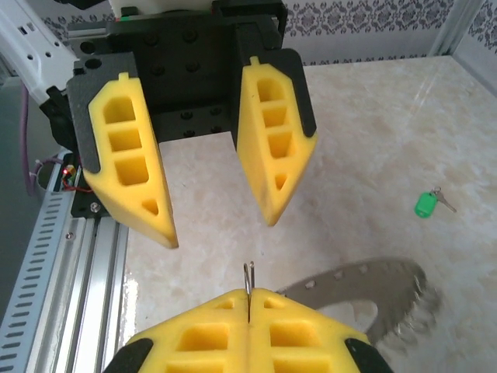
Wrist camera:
Considering the gripper fingers open to 3.9 cm, is the green key @ x=427, y=202 too wide to fit between them? -> No
To be horizontally centred in the wrist-camera photo, does the small silver key @ x=437, y=190 need to move right or left? -> Left
